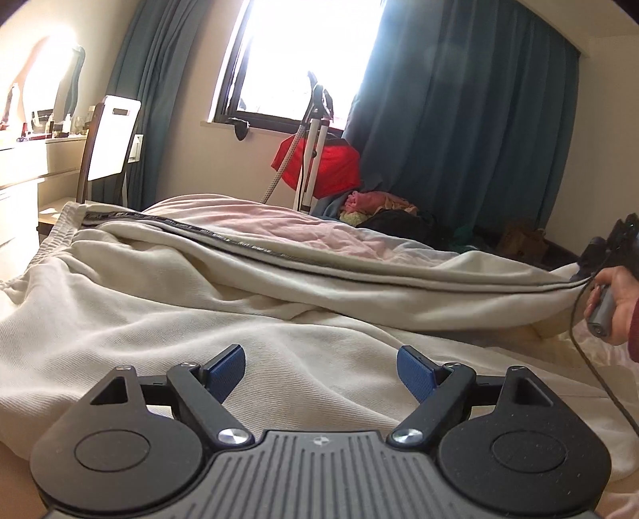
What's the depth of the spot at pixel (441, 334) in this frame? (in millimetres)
Roughly 299 mm from the viewpoint.

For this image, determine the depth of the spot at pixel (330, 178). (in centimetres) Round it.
Roughly 133 cm from the viewpoint.

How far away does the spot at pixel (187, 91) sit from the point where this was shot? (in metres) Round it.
It's about 1.41 m away.

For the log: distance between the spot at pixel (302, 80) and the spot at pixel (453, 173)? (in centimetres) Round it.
approx 108 cm

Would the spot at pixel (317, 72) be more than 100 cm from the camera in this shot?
yes

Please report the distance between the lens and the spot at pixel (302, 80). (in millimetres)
1526 mm.

